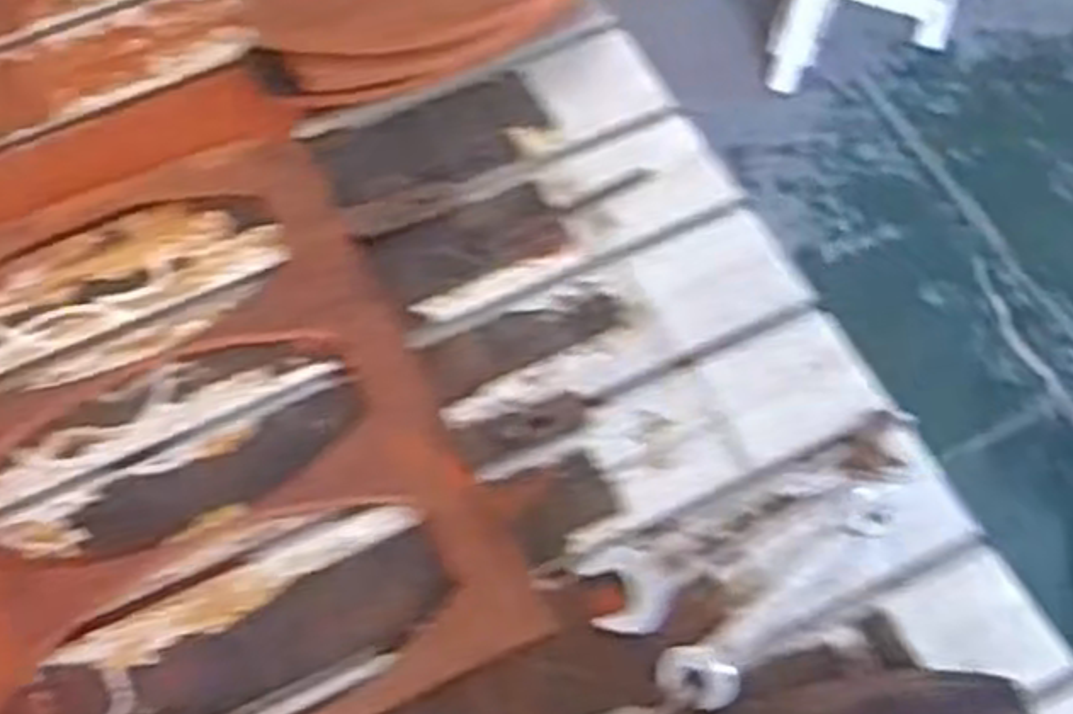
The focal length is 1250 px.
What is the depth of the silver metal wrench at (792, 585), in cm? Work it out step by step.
Edge pixels: (664, 694), (902, 487)
Physical size parallel to the image plane ≈ 20.0 cm
Size in the image = sqrt((902 - 664)^2 + (694 - 487)^2) = 315 px
Distance = focal length * physical size / size in the image = 1250 * 20.0 / 315 = 79.4 cm
